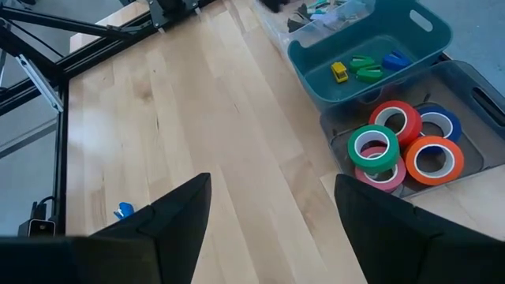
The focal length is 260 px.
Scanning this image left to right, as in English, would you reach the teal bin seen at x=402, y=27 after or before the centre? after
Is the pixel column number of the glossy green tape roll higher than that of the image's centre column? yes
